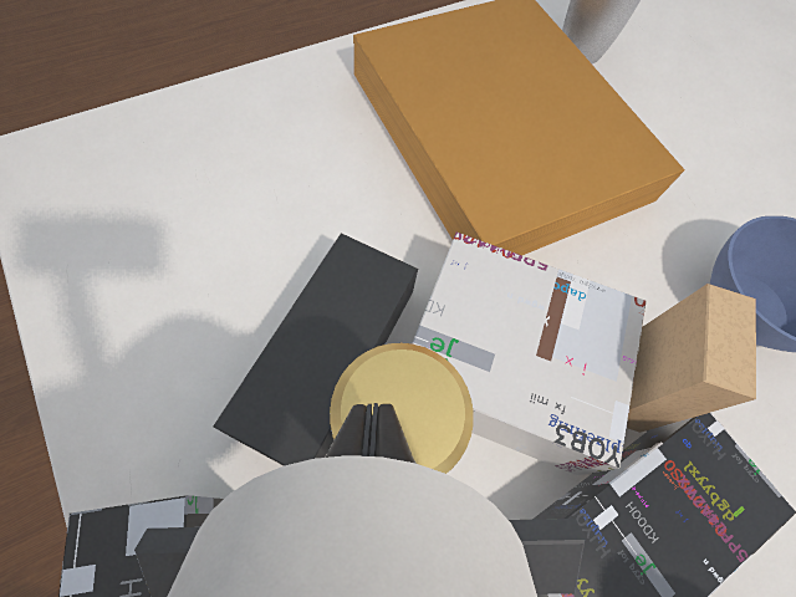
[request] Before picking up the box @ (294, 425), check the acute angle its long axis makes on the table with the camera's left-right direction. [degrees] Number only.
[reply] 64
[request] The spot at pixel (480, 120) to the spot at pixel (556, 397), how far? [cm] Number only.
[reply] 21.9
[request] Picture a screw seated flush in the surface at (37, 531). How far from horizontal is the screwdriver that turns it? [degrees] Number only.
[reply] 90
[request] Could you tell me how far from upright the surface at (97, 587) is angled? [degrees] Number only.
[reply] 90
